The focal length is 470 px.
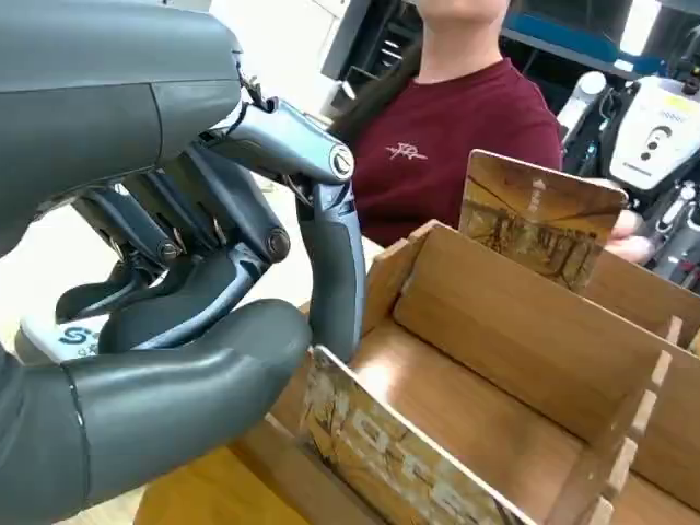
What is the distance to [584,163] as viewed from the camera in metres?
1.584

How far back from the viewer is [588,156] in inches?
62.00

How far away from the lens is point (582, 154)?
1.586m

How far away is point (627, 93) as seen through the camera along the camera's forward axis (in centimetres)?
147.8

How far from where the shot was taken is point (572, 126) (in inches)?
61.17
